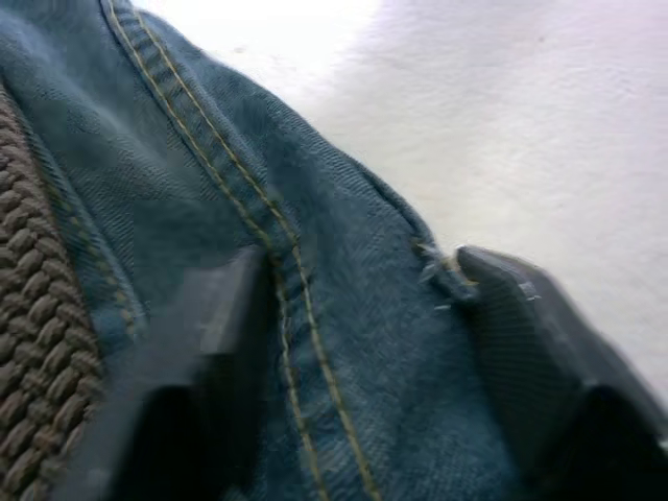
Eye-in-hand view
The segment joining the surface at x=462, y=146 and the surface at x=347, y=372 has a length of 7.4 centimeters.
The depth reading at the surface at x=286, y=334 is 8.4 centimeters.
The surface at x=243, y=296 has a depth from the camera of 6.8 centimeters.
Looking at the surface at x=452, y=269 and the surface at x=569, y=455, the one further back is the surface at x=452, y=269.
